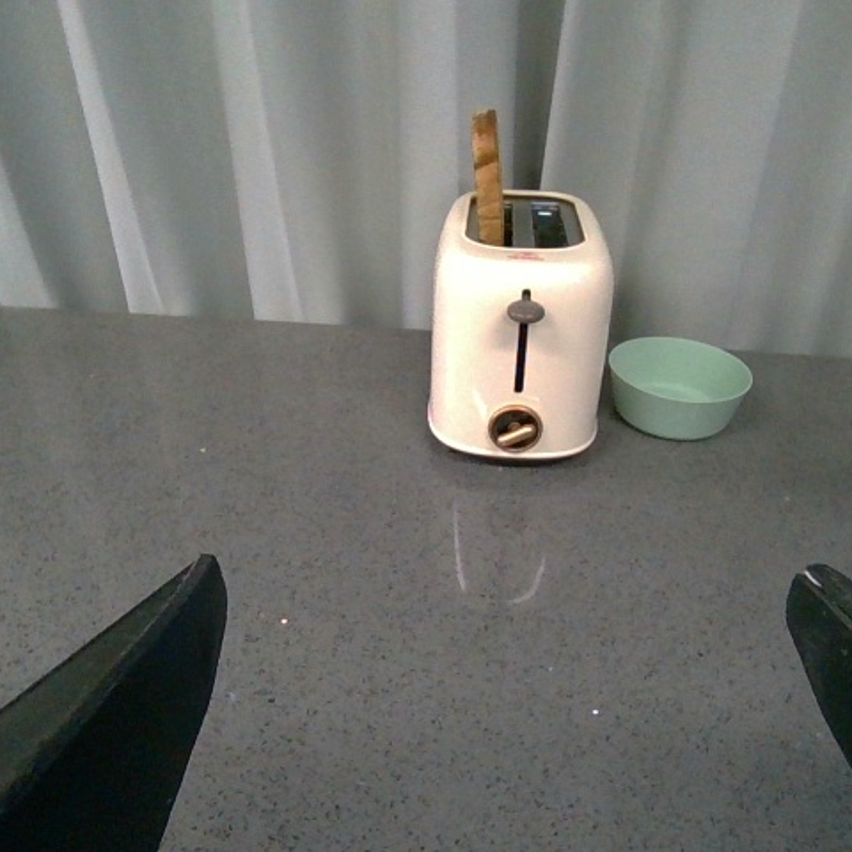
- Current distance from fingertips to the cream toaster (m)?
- 0.375 m.
